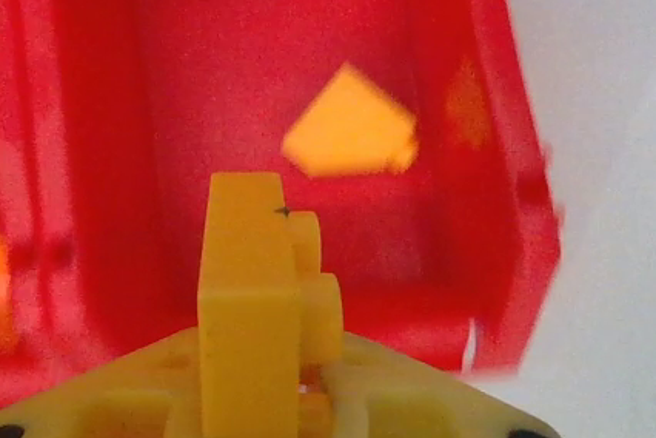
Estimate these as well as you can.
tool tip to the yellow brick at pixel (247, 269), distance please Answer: 4.0 cm
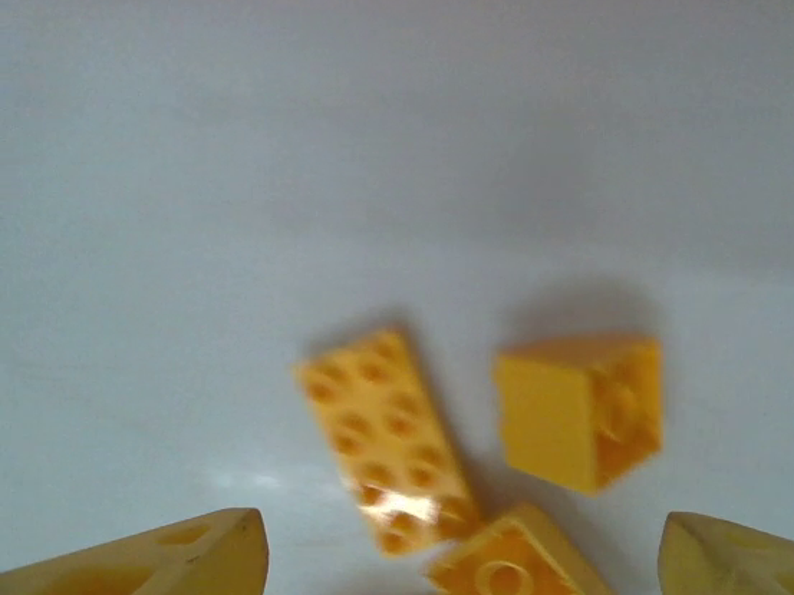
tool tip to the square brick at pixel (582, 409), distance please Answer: 4.6 cm
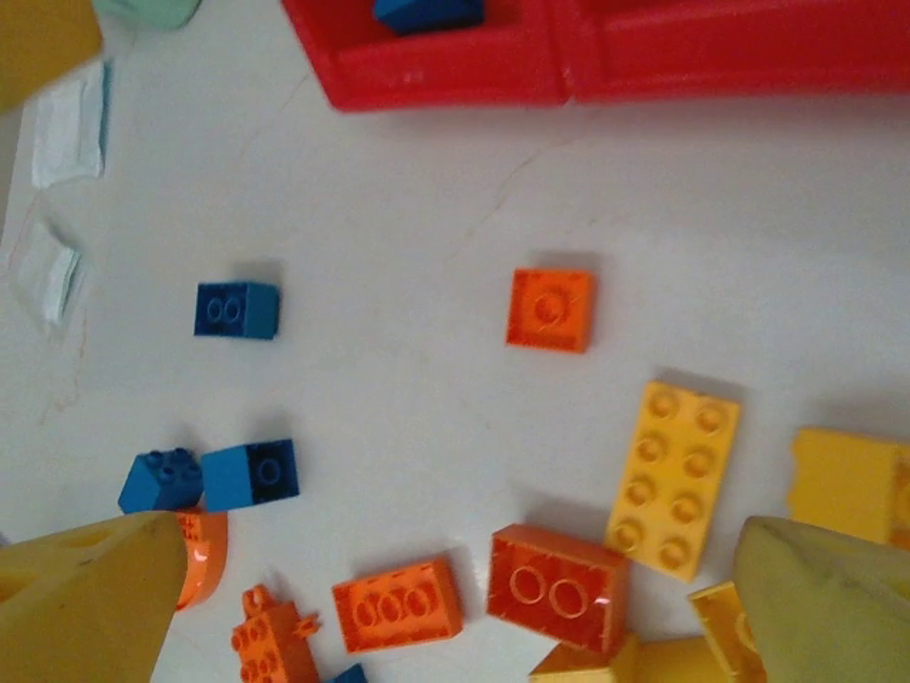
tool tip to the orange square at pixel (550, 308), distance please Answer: 14.2 cm
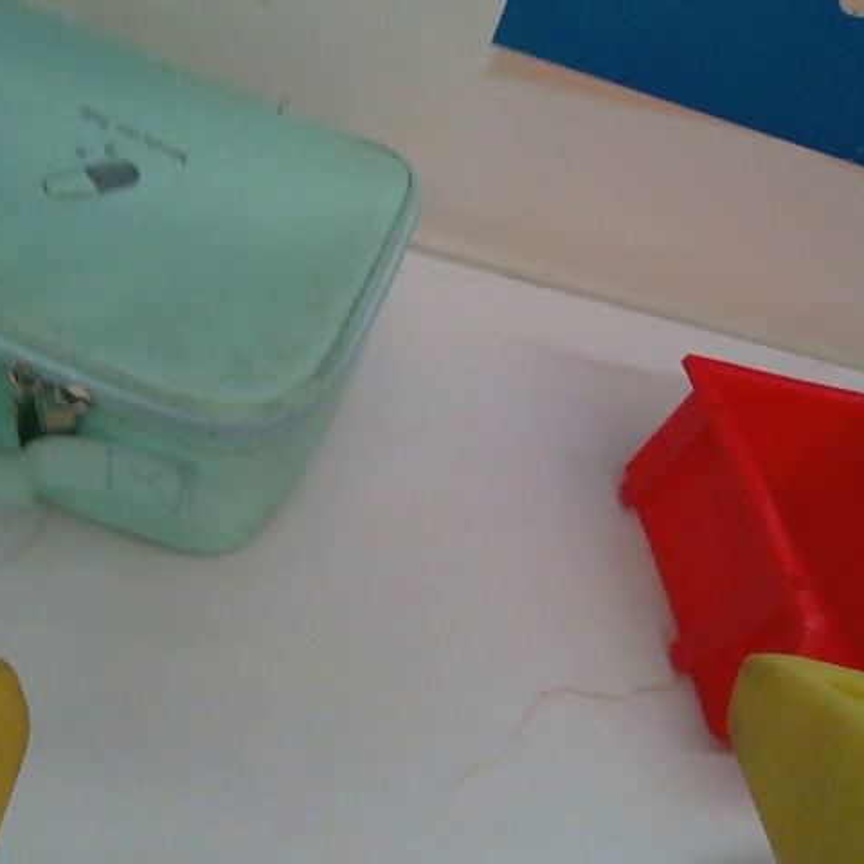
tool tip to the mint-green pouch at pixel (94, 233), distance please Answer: 22.8 cm
